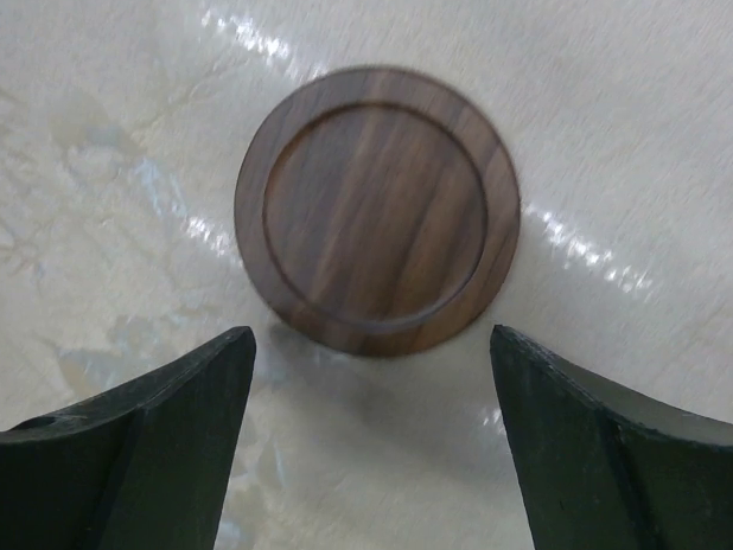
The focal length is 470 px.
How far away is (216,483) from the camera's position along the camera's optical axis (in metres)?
0.115

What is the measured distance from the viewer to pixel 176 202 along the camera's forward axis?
0.160m

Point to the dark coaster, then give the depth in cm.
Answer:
[380,209], 14.8 cm

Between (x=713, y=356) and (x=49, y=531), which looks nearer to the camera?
(x=49, y=531)

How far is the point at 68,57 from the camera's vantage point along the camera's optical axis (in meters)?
0.157

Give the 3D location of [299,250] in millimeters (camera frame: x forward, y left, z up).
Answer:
(155, 22, 8)

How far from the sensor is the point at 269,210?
155 millimetres

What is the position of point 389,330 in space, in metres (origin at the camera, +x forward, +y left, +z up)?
(0.152, -0.008, -0.018)

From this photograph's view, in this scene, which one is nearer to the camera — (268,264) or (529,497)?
(529,497)

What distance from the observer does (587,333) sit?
14.7cm

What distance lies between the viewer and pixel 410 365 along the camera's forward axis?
0.519ft

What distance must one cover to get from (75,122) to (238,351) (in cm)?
10.1

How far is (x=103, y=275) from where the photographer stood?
0.170 metres

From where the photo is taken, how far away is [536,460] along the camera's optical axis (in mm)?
108

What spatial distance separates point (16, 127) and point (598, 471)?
0.666ft

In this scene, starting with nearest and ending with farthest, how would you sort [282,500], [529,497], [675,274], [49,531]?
[49,531], [529,497], [675,274], [282,500]

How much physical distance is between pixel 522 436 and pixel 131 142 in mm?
153

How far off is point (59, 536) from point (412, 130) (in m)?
0.125
